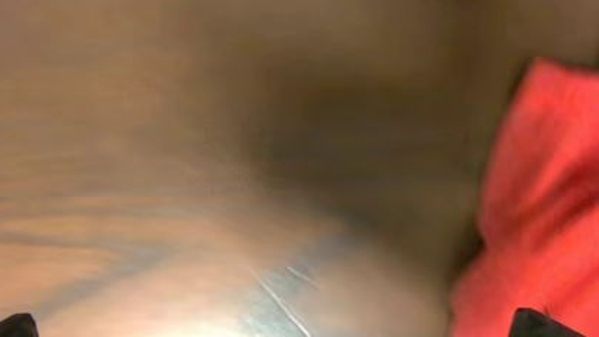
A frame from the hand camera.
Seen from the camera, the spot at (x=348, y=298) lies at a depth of 8 in.
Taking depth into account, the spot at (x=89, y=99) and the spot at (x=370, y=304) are 6 in apart.
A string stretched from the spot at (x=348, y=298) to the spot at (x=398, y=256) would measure 1 in.
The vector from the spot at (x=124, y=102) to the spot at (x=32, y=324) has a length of 6 in.
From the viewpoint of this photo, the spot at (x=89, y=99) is 8 in away.
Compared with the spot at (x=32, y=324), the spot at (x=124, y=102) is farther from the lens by 5 in.
